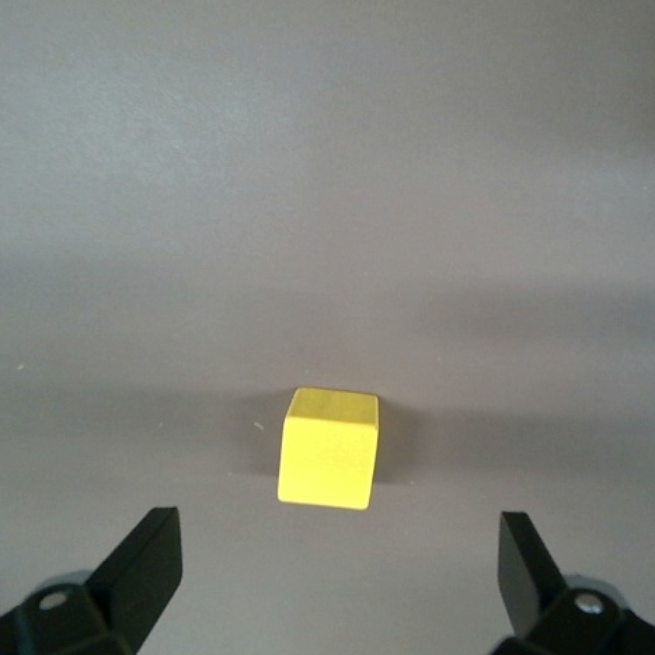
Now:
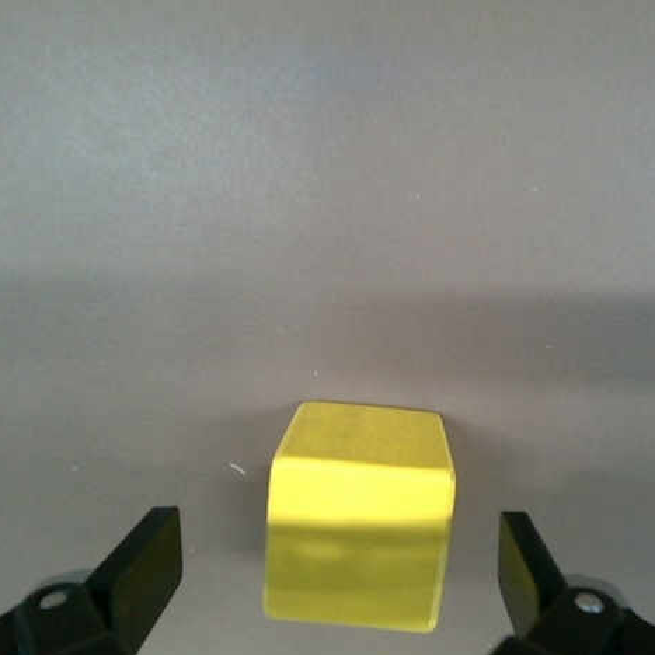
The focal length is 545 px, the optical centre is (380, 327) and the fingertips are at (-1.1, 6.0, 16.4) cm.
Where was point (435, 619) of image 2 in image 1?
[368, 502]
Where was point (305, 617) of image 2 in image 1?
[299, 500]
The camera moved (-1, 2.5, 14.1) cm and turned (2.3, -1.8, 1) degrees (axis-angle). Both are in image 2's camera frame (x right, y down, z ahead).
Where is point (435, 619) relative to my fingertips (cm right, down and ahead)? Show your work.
Match in image 1: (368, 502)
Lens distortion: small
With the camera's turn undone = (368, 502) rotated by (-2.3, 1.8, -1) degrees = (388, 526)
Disparity in y = 526 - 619 = -93 px
Pixels from centre = 526 - 327 = 199 px
Depth = (focal length · move down - pixels from centre · move ahead) / disparity = (545 · 2.5 - 199 · 14.1) / (-93) = (1362.5 - 2805.9) / (-93) = -1443.4 / (-93) = 15.5 cm
Right of the camera = (x - centre x) · depth / focal length = (435 - 380) · 15.5 / 545 = 1.6 cm
Down from the camera = (y - centre y) · depth / focal length = (619 - 327) · 15.5 / 545 = 8.3 cm
Offset = (right, down, depth) - fingertips = (1.6, 8.3, 15.5) - (-1.1, 6.0, 16.4) = (2.7, 2.3, -0.9) cm
Is that point where the fingertips would close? no
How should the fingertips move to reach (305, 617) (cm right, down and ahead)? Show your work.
Match in image 1: (299, 500)
Lens distortion: small
With the camera's turn undone = (299, 500) rotated by (-2.3, 1.8, -1) degrees = (319, 525)
Disparity in y = 525 - 617 = -92 px
Pixels from centre = 525 - 327 = 198 px
Depth = (focal length · move down - pixels from centre · move ahead) / disparity = (545 · 2.5 - 198 · 14.1) / (-92) = (1362.5 - 2791.8) / (-92) = -1429.3 / (-92) = 15.5 cm
Right of the camera = (x - centre x) · depth / focal length = (305 - 380) · 15.5 / 545 = -2.1 cm
Down from the camera = (y - centre y) · depth / focal length = (617 - 327) · 15.5 / 545 = 8.2 cm
Offset = (right, down, depth) - fingertips = (-2.1, 8.2, 15.5) - (-1.1, 6.0, 16.4) = (-1.0, 2.2, -0.9) cm
Is that point where the fingertips would close? no
